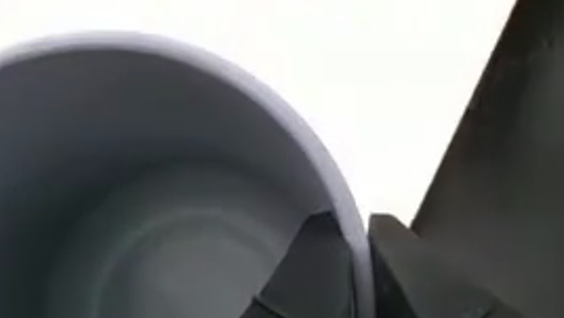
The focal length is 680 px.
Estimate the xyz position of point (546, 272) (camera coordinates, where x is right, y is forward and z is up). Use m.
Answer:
(0.144, 0.371, -0.062)

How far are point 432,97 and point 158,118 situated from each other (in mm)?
151

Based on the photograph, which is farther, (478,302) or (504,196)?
(504,196)

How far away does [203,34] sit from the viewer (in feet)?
0.900

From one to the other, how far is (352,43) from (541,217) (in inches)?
7.18

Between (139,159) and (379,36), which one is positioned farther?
(379,36)

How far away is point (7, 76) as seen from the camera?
11.5 centimetres

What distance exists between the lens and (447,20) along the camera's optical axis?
0.276 metres

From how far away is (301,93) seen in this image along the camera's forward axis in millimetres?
263

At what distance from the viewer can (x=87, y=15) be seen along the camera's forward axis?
27.8 centimetres

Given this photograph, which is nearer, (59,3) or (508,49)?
(59,3)

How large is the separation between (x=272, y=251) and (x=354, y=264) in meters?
0.069

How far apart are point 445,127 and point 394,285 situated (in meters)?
0.185

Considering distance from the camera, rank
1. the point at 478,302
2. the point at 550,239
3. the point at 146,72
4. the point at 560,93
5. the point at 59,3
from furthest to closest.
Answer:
the point at 560,93
the point at 550,239
the point at 59,3
the point at 146,72
the point at 478,302

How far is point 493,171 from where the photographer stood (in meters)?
0.399

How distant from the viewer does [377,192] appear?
0.246 metres

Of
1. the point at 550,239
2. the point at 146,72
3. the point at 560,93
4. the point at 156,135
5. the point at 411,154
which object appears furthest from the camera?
the point at 560,93

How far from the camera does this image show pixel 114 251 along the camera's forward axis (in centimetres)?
16.2

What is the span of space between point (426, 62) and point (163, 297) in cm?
15.3

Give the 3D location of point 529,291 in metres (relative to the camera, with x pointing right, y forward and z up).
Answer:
(0.134, 0.367, -0.071)

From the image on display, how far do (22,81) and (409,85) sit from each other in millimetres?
175

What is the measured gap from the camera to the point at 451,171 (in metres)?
0.400

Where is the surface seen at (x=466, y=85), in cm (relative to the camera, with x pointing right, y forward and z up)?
(7.2, 26.3, 2.9)
